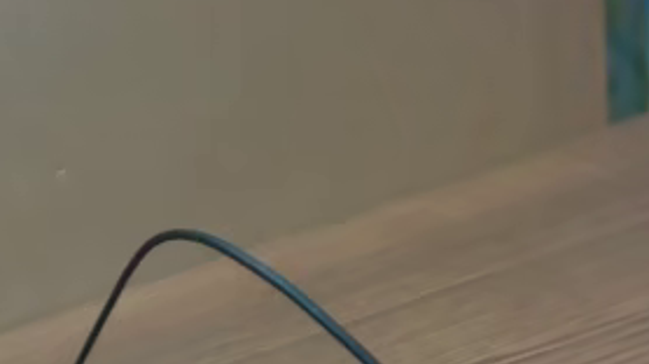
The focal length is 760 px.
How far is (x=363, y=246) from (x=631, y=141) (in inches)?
9.67

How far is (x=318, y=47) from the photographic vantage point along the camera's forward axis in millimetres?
621

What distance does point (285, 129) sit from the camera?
62.9 centimetres

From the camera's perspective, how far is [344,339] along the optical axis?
268 millimetres

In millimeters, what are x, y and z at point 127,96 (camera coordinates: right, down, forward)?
(-153, -66, 580)

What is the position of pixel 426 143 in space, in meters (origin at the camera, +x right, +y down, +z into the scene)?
(0.082, -0.031, 0.673)

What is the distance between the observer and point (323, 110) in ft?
2.085

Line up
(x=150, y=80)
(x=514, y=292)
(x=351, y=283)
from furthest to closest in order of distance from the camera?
1. (x=150, y=80)
2. (x=351, y=283)
3. (x=514, y=292)

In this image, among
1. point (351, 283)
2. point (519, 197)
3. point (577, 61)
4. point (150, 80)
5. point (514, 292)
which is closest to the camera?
point (514, 292)

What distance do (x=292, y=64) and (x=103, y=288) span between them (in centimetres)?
23.8

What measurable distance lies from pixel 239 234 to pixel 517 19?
0.939 ft

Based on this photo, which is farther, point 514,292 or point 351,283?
point 351,283

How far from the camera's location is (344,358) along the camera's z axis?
457 mm

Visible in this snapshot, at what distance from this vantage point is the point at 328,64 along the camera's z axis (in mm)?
627

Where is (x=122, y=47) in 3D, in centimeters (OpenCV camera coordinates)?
(-15.3, -10.2, 57.0)

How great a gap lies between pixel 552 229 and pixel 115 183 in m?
0.325

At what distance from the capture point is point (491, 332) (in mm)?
456

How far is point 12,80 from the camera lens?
0.548 m

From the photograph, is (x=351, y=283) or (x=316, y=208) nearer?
(x=351, y=283)

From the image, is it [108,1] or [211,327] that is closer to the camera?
[211,327]

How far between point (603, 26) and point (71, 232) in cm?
47.5

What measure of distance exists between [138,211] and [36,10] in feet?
0.564

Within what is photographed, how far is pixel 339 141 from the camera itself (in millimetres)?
646
